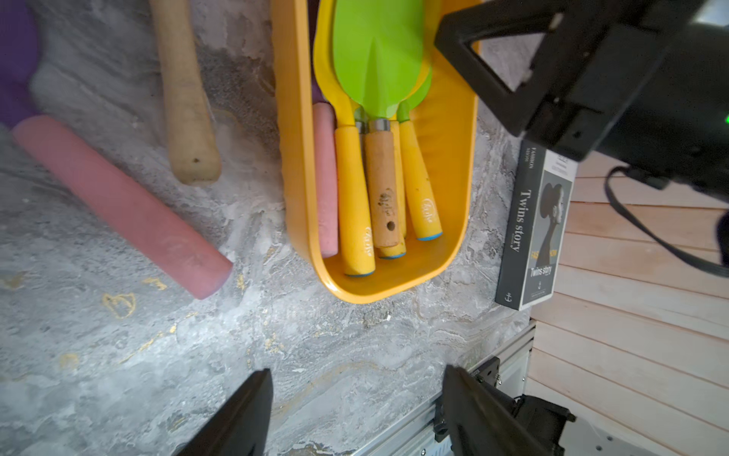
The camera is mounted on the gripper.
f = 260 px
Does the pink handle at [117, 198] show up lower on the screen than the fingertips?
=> No
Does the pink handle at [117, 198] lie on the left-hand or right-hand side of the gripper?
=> Left
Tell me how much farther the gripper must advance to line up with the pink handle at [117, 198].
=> 2.0 inches
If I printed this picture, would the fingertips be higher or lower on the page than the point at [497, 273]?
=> Lower
